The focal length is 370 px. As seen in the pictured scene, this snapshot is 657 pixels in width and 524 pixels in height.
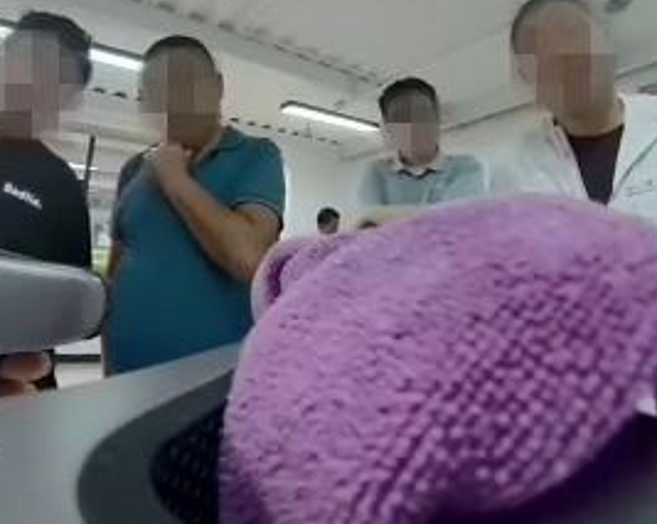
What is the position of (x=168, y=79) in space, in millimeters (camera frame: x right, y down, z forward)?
(-355, -381, 699)

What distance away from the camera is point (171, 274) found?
75.7 centimetres

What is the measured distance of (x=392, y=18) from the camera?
6.844 feet

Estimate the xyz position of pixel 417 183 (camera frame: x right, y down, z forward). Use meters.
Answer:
(0.275, -0.236, 1.107)

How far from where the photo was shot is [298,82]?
105.25 inches

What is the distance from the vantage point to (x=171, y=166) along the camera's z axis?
0.72 meters

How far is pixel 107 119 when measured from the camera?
3.25 m

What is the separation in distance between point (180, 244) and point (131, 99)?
351.2cm

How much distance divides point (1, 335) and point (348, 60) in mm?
3059

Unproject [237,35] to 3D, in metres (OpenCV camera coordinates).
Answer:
(-0.659, -1.561, 2.224)

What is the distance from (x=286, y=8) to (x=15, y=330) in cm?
249.8

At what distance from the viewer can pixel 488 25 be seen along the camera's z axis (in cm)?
212.3

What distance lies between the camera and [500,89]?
10.413 feet

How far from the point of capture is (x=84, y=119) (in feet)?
10.24

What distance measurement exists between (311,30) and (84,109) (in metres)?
2.50

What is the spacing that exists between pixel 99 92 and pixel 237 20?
6.637 ft

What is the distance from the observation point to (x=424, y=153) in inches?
41.27
